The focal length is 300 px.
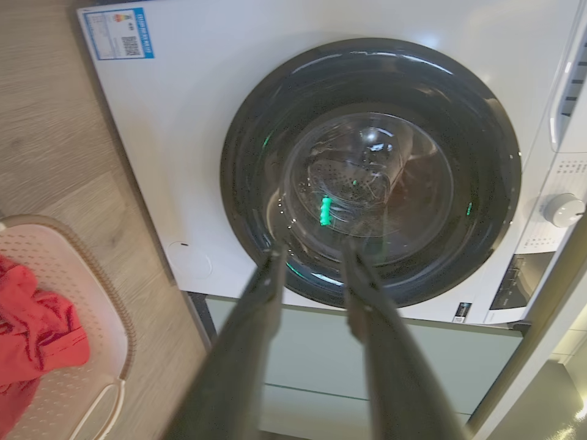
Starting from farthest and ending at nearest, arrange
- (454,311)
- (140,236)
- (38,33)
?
(140,236)
(454,311)
(38,33)

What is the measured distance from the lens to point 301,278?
0.603m

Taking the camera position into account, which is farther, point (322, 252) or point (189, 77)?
point (322, 252)

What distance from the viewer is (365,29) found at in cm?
36.2

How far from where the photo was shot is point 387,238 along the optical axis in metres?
0.553

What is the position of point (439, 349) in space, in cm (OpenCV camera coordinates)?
(35.6, 31.9, 70.6)

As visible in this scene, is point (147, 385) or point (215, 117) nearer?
point (215, 117)

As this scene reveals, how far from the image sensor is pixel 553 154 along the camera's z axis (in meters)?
0.383

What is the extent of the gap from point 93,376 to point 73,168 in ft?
1.075

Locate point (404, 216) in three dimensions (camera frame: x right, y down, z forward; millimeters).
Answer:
(199, -6, 523)

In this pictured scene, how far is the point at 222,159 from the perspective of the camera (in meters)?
0.495

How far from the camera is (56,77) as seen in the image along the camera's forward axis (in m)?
0.474

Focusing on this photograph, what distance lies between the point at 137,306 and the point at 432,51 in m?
0.736

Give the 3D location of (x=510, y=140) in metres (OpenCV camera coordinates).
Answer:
(0.288, -0.105, 0.365)

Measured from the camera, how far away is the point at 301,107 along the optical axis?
433 millimetres

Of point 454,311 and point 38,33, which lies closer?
point 38,33

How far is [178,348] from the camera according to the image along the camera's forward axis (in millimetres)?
864

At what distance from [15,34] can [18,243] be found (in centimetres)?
28.8

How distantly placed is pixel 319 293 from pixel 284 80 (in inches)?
15.81

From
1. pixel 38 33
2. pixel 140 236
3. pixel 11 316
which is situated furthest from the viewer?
pixel 140 236

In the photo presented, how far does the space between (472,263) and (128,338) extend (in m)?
0.563

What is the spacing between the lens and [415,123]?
1.364 ft

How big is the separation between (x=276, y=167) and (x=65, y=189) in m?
0.342
